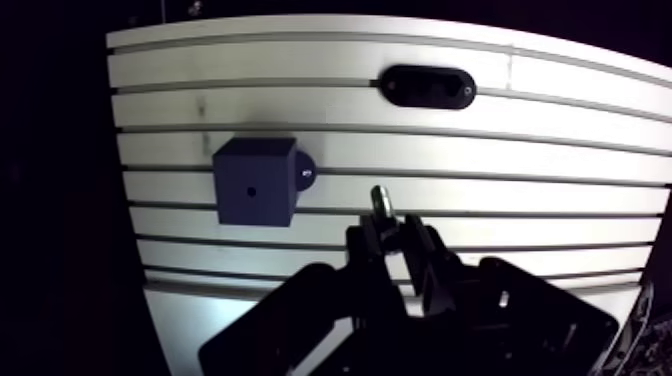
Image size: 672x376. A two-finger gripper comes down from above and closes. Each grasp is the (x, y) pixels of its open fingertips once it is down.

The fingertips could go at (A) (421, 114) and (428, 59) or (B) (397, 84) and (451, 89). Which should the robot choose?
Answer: A

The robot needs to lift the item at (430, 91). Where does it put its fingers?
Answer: [[428, 56], [428, 116]]

